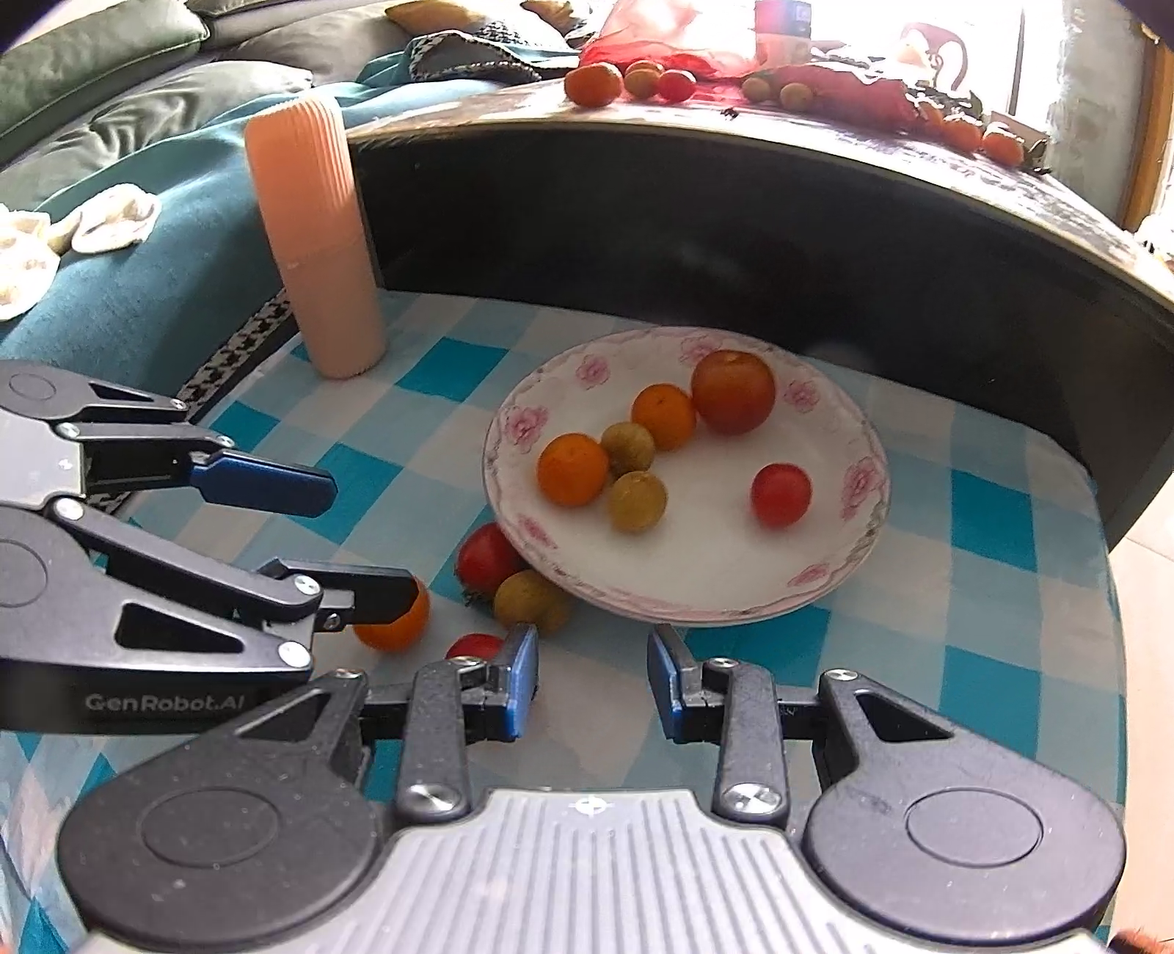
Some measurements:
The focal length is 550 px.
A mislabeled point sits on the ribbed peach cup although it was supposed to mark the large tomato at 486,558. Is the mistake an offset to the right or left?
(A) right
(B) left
B
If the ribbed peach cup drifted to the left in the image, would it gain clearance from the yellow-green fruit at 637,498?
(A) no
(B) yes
B
